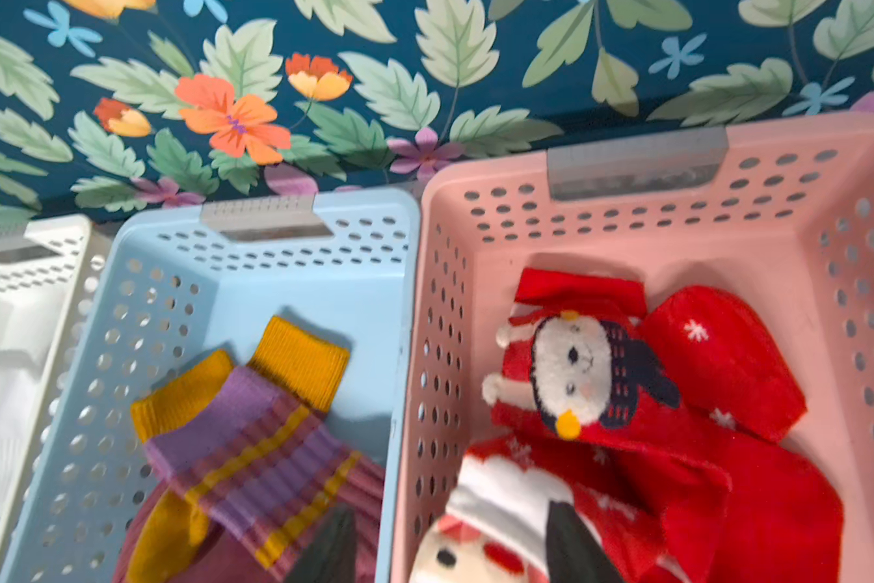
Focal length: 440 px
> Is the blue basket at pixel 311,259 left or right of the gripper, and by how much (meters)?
0.089 m to the left, approximately.
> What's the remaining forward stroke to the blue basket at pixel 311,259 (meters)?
Estimated 0.213 m.
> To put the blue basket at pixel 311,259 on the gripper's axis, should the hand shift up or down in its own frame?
Go down.
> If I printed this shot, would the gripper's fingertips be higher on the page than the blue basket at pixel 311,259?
No.
